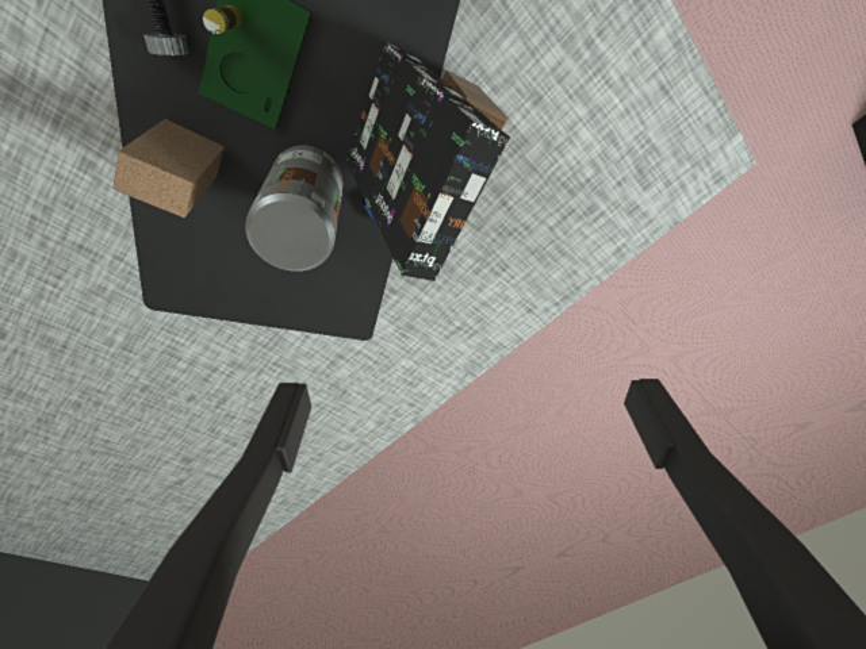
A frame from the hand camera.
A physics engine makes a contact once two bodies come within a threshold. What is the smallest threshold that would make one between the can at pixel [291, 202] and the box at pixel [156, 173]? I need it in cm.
4.4
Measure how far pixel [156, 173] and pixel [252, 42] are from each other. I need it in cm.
13.1
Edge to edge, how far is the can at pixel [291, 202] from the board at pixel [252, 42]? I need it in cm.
1.8
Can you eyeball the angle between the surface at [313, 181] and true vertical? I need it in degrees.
0
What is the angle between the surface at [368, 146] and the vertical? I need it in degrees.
15
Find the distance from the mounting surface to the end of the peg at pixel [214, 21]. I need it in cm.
5.0
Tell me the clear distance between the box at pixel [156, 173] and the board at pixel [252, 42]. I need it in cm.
3.6
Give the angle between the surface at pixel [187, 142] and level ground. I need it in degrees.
90
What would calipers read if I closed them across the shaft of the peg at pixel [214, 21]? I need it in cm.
1.4
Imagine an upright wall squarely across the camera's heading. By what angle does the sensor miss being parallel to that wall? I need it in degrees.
51
